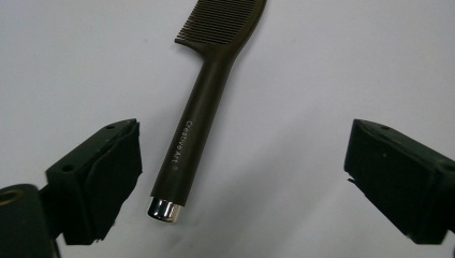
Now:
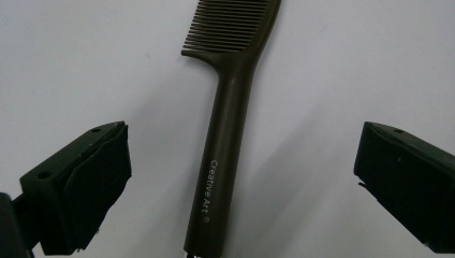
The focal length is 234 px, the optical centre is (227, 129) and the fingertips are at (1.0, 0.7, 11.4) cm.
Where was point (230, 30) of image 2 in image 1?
[218, 27]
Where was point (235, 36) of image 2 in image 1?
[222, 32]
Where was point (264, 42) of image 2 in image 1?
[245, 40]
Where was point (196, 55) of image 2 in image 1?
[187, 44]
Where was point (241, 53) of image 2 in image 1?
[225, 45]
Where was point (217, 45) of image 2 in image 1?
[205, 38]
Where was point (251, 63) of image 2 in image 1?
[232, 54]
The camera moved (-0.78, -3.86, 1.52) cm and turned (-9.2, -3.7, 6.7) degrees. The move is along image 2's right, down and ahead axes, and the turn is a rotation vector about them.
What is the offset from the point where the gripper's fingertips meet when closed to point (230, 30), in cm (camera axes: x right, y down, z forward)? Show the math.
Same point in image 1: (218, 27)
Lens distortion: small
With the camera's turn undone = (218, 27) rotated by (9.2, 3.7, -6.7) degrees = (218, -20)
Disparity in y = -20 - 30 = -50 px
Pixels from centre = -20 - 129 = -149 px
Depth = (focal length * move down - pixels from centre * move ahead) / disparity = (234 * (-3.86) - (-149) * 1.52) / (-50) = (-903.24 - (-226.48)) / (-50) = -676.76 / (-50) = 13.5 cm
Right of the camera = (x - centre x) * depth / focal length = (230 - 227) * 13.5 / 234 = 0.2 cm
Down from the camera = (y - centre y) * depth / focal length = (30 - 129) * 13.5 / 234 = -5.7 cm
From the fingertips = (right, down, depth) - fingertips = (0.2, -5.7, 13.5) - (1.0, 0.7, 11.4) = (-0.8, -6.4, 2.1) cm
If I closed now, would that point be between the fingertips? no
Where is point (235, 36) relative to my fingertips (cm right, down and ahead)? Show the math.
Same point in image 1: (222, 32)
Lens distortion: small
With the camera's turn undone = (222, 32) rotated by (9.2, 3.7, -6.7) degrees = (223, -15)
Disparity in y = -15 - 36 = -51 px
Pixels from centre = -15 - 129 = -144 px
Depth = (focal length * move down - pixels from centre * move ahead) / disparity = (234 * (-3.86) - (-144) * 1.52) / (-51) = (-903.24 - (-218.88)) / (-51) = -684.36 / (-51) = 13.4 cm
Right of the camera = (x - centre x) * depth / focal length = (235 - 227) * 13.4 / 234 = 0.5 cm
Down from the camera = (y - centre y) * depth / focal length = (36 - 129) * 13.4 / 234 = -5.3 cm
From the fingertips = (right, down, depth) - fingertips = (0.5, -5.3, 13.4) - (1.0, 0.7, 11.4) = (-0.5, -6.0, 2.0) cm
If I closed now, would that point be between the fingertips? no
